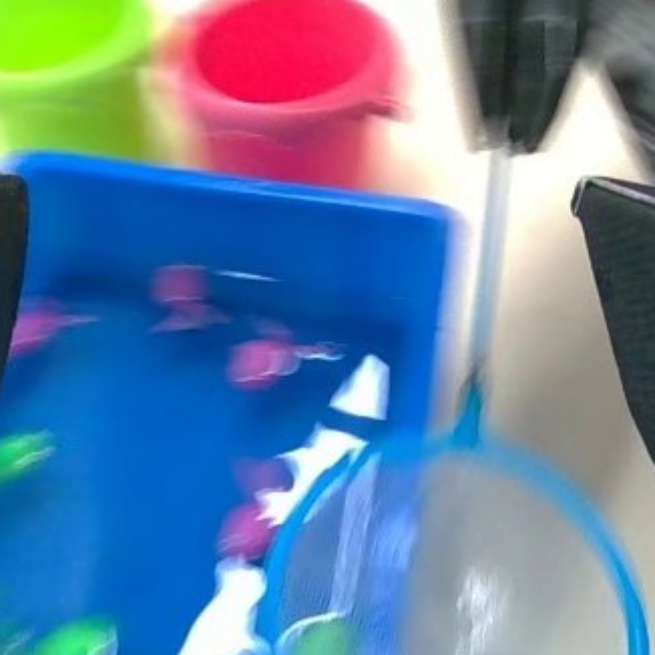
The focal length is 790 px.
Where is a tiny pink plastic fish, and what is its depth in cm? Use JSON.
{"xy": [177, 288], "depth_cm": 34.2}
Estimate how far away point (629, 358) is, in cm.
8.9
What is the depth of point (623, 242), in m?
0.090
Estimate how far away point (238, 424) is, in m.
0.300
